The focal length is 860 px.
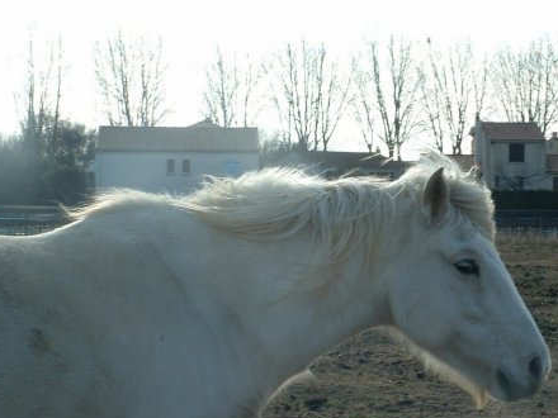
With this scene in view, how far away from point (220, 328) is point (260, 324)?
18cm

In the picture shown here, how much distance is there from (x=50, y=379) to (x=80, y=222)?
745mm

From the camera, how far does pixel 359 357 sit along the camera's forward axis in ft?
30.3

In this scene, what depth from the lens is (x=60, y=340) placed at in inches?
120

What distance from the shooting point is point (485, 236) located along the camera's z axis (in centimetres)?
368

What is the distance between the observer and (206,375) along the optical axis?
3196mm

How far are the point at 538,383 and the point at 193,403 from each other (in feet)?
4.71

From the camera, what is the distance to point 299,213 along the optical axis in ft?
11.9

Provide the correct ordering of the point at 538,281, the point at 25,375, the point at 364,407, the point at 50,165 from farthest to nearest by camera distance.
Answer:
the point at 50,165, the point at 538,281, the point at 364,407, the point at 25,375

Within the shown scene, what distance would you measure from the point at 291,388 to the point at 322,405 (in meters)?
0.64

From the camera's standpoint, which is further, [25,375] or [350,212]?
[350,212]

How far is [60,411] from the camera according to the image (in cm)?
300

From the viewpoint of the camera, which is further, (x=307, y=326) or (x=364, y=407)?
(x=364, y=407)

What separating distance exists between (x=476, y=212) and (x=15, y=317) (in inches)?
76.0

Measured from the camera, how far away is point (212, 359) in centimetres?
324

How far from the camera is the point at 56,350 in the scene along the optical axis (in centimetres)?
304

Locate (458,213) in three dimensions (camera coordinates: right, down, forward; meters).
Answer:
(0.77, 0.02, 3.65)

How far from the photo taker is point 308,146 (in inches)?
2657

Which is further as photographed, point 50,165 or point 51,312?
point 50,165

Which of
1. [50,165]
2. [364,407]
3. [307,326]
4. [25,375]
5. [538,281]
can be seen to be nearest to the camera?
[25,375]

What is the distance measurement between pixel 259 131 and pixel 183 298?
59980 mm

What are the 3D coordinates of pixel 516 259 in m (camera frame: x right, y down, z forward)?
(6.46, 1.36, 23.14)

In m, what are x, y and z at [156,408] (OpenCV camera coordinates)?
(-0.44, 0.72, 3.08)
